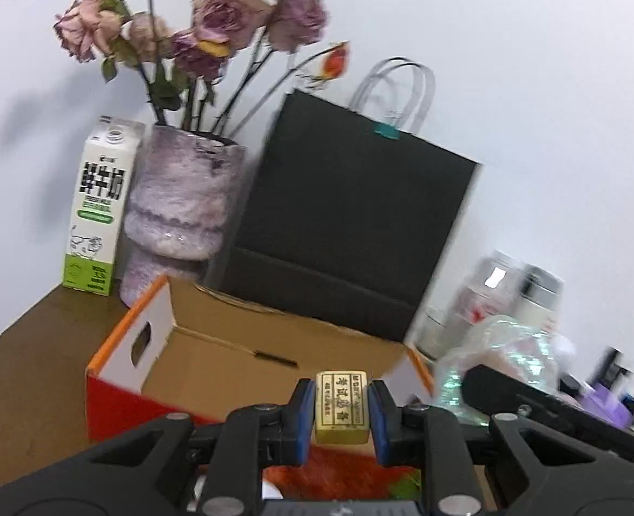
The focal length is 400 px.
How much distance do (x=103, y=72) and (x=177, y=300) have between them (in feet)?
0.923

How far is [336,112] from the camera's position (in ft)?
1.515

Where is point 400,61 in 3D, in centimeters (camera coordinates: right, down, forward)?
(11.6, -28.9, 53.4)

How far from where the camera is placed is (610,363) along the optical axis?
70.6cm

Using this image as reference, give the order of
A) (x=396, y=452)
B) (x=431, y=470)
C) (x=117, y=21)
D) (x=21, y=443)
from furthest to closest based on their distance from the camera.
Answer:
(x=117, y=21)
(x=21, y=443)
(x=396, y=452)
(x=431, y=470)

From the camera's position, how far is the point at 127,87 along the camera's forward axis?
0.518m

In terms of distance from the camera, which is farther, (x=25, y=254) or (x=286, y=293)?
(x=25, y=254)

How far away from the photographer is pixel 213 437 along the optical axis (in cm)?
8.8

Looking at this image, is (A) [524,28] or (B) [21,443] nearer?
(B) [21,443]

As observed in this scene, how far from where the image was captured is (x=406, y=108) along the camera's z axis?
55.7 centimetres

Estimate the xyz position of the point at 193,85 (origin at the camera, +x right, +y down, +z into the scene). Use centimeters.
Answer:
(-13.7, -19.2, 40.5)

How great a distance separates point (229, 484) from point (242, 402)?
0.361 metres

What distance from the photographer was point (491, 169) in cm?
59.0

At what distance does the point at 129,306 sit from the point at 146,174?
175 mm

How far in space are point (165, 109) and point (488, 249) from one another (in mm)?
526

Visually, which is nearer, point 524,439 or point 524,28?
point 524,439

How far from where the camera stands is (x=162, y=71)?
15.96 inches

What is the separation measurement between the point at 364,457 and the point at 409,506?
0.253 metres

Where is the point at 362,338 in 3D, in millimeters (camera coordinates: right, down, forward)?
(58, 102, 506)

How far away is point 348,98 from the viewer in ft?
1.790

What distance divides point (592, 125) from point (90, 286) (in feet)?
2.777

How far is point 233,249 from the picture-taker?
47.8 cm

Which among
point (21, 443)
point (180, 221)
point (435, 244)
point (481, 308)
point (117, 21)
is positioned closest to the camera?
point (21, 443)
